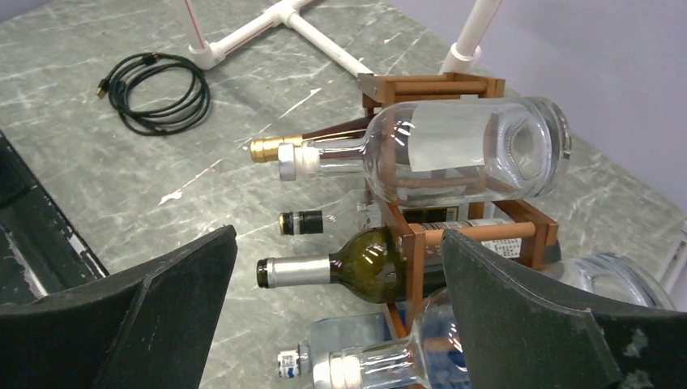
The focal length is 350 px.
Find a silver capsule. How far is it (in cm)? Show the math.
Pixel: (324, 271)
Opposite edges: (258, 273), (330, 269)
Size in the image = √((330 - 258)² + (273 - 269)²) = 72 px
Physical size ≈ 6.7 cm
Distance from the camera = focal length × physical size / size in the image = 350 × 6.7 / 72 = 32.6 cm
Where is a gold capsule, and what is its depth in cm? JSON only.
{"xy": [267, 149], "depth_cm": 41.2}
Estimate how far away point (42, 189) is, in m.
0.512
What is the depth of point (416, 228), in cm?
28.4
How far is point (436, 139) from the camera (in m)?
0.281
